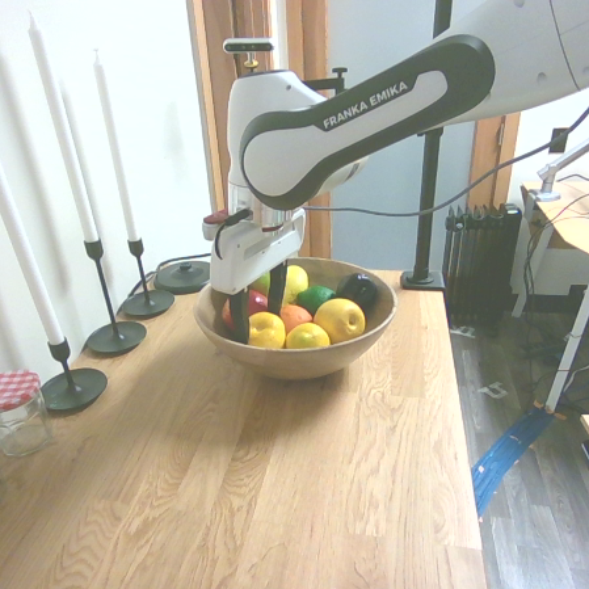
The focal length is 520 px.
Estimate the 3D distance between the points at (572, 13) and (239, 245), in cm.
38.8
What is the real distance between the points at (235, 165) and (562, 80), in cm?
35.6
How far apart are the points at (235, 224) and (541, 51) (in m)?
0.359
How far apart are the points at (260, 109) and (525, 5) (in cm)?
28.1
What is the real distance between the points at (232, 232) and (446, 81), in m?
0.296
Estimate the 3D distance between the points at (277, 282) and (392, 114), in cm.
36.1
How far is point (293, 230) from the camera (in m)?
0.756
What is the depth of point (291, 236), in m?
0.757
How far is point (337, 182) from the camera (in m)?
0.576
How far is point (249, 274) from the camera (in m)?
0.677
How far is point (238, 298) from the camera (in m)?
0.700
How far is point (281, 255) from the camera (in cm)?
74.2
